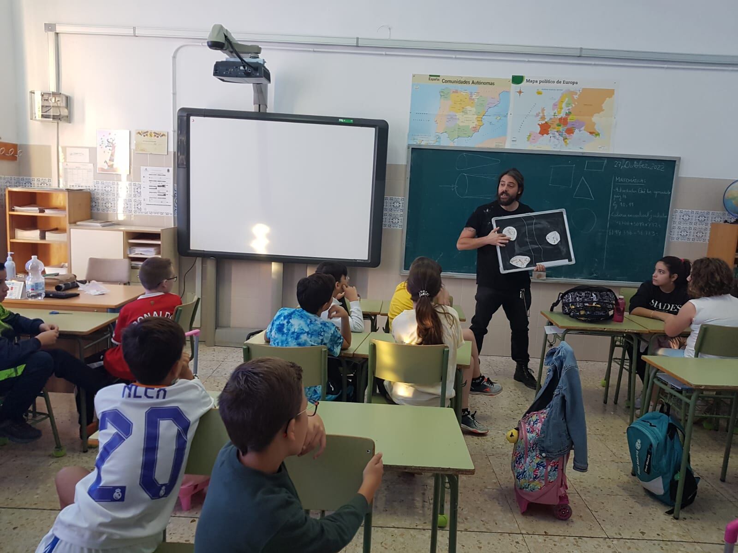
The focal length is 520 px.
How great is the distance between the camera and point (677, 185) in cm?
492

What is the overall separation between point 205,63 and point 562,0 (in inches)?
133

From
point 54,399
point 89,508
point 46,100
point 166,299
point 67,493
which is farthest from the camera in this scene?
point 46,100

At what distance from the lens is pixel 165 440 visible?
1.42m

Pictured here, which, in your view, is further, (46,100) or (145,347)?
(46,100)

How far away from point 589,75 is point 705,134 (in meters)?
1.23

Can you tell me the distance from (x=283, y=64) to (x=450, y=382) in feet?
11.9

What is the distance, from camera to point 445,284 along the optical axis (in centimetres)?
512

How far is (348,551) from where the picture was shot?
2104 millimetres

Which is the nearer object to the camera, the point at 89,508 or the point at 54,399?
the point at 89,508

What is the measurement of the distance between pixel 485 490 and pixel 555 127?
3528 mm

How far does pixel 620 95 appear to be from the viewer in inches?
191

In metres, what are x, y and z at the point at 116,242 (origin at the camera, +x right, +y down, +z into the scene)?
(-2.27, -0.31, 4.68)

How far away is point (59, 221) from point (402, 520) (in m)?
4.52

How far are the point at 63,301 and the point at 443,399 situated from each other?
2553 millimetres

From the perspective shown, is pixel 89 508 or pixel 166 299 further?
pixel 166 299

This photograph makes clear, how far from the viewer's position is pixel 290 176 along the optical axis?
194 inches

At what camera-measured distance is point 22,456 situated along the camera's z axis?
280cm

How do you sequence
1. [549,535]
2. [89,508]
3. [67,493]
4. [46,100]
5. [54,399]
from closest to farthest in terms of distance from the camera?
[89,508]
[67,493]
[549,535]
[54,399]
[46,100]

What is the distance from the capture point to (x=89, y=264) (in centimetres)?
438

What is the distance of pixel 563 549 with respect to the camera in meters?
2.19

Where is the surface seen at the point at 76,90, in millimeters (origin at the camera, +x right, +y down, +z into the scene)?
(-2817, -1796, 4992)

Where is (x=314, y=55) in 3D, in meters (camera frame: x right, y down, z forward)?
(-0.51, -2.08, 4.88)
